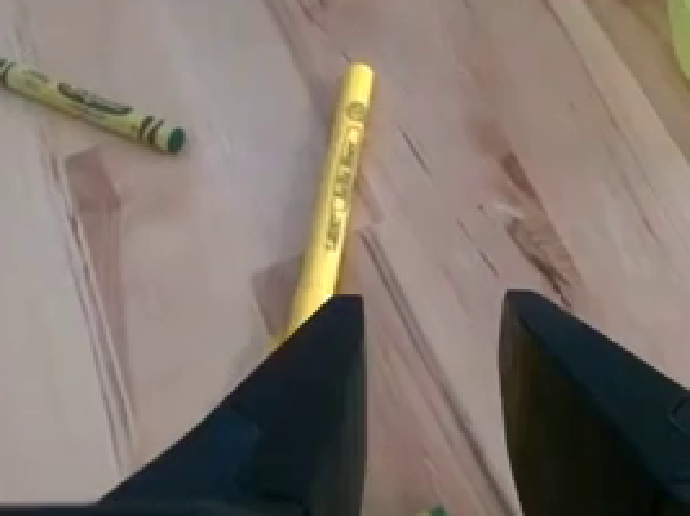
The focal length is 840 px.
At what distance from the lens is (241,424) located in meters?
0.071

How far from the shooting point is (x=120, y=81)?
10.90 inches

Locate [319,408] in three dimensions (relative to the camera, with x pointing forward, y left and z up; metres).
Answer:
(0.074, 0.002, -0.013)

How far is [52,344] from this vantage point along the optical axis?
0.820ft

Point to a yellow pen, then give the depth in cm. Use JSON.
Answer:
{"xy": [334, 194], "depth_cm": 24.5}

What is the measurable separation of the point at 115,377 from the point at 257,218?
6.2cm

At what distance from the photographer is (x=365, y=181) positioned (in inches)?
9.99

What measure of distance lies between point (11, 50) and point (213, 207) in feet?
0.326

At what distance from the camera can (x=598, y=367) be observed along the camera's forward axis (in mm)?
82

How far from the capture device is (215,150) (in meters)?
0.264

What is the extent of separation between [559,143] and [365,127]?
0.059m

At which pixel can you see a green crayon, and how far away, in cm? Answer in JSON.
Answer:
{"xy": [78, 99], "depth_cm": 27.1}

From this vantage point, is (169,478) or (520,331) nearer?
(169,478)

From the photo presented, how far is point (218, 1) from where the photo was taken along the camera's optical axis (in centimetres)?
28.2

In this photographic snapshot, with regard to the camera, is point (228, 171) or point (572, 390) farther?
point (228, 171)

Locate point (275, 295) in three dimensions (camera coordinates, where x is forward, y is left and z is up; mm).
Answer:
(246, 20, -10)

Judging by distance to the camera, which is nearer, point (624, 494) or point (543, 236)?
point (624, 494)

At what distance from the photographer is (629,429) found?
68 mm

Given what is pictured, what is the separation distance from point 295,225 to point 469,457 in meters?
0.083
